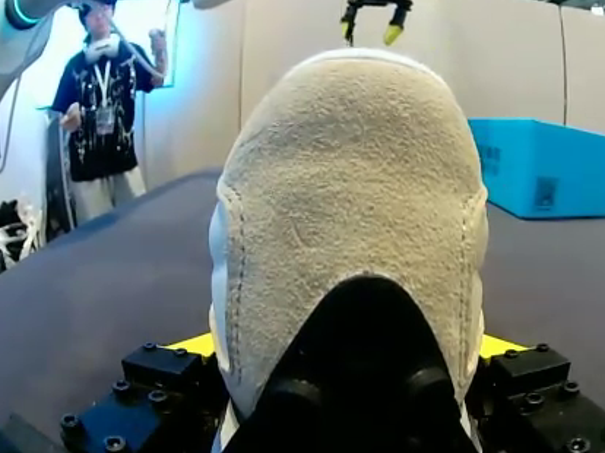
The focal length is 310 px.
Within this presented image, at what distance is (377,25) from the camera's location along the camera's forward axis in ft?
4.62

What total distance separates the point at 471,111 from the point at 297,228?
1.94 meters

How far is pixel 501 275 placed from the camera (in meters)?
0.21

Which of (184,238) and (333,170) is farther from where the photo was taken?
(184,238)

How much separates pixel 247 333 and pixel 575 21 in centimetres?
241.0

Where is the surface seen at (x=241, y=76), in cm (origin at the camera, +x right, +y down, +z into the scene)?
(-43.0, -98.3, 185.1)

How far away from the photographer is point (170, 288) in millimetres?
217

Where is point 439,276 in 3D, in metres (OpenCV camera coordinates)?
(0.032, 0.012, 0.067)

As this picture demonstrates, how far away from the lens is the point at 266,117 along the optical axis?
0.08 m

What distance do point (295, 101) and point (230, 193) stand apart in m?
0.03

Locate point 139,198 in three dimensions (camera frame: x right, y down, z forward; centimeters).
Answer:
(-31.5, -5.2, 53.1)

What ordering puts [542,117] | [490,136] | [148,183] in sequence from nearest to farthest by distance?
[490,136]
[542,117]
[148,183]

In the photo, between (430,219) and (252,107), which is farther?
(252,107)

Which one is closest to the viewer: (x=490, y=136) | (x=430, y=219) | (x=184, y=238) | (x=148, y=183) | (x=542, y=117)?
(x=430, y=219)

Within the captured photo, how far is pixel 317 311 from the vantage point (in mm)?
65

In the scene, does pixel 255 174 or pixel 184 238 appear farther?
pixel 184 238

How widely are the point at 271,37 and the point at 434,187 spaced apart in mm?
1976

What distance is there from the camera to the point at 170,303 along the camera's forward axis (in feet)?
0.65

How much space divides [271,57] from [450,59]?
111.3 cm

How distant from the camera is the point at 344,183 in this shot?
7.1 centimetres

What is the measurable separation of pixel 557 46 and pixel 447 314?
224.3 cm

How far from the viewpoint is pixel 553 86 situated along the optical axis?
51.31 inches

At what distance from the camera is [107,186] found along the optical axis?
125.9 cm
